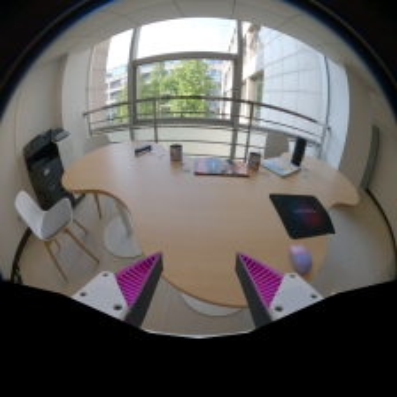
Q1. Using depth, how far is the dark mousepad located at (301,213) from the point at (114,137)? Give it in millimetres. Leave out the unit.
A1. 2675

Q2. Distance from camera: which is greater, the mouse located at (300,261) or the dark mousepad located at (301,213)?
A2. dark mousepad

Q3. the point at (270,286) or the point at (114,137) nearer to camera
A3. point at (270,286)

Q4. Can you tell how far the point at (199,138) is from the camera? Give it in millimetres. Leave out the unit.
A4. 2093

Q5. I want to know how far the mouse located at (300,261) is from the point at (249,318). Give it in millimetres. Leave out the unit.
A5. 795

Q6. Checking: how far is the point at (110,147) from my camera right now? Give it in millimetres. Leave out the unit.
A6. 1130

